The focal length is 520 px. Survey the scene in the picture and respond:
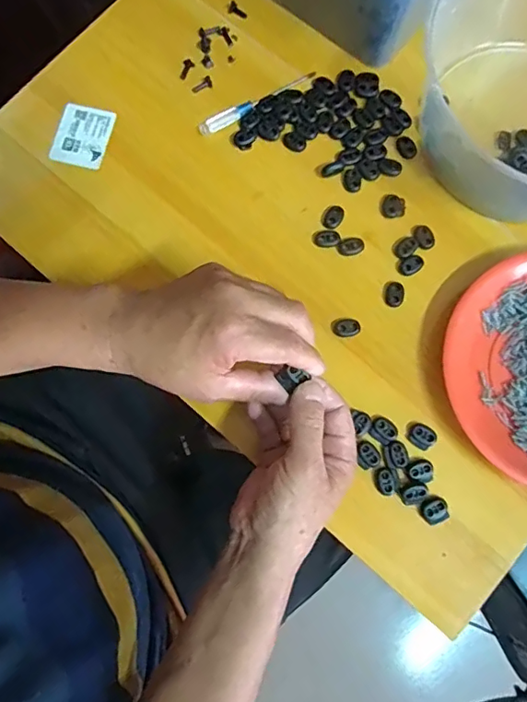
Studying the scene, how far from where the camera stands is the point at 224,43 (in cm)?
49.5

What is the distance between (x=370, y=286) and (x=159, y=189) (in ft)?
0.676

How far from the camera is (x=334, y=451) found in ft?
1.182

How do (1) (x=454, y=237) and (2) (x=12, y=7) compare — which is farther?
(2) (x=12, y=7)

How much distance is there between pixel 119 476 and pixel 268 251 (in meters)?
0.260

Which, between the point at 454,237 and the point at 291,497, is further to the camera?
the point at 454,237

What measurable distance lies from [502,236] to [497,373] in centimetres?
12.3

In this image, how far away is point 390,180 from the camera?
46.3 centimetres

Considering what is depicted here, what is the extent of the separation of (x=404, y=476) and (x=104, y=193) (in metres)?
0.356

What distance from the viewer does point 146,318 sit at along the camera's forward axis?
0.323m

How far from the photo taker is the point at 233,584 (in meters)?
0.342

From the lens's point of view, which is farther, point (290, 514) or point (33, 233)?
point (33, 233)

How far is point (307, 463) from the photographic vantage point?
1.087 ft

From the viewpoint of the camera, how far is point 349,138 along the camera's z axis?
0.470m

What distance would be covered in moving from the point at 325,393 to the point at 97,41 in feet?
1.327

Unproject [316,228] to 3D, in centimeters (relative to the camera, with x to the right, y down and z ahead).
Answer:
(4.7, -10.9, 45.5)

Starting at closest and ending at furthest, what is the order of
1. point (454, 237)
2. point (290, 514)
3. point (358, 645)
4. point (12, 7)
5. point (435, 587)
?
point (290, 514) → point (435, 587) → point (454, 237) → point (12, 7) → point (358, 645)

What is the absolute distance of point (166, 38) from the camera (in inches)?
19.29

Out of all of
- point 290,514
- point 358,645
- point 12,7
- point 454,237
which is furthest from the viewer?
point 358,645

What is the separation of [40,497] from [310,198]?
331 mm

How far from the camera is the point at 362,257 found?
450mm

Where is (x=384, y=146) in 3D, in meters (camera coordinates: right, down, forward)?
(0.110, -0.186, 0.470)

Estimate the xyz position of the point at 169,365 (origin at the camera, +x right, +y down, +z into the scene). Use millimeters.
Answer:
(-58, 9, 319)
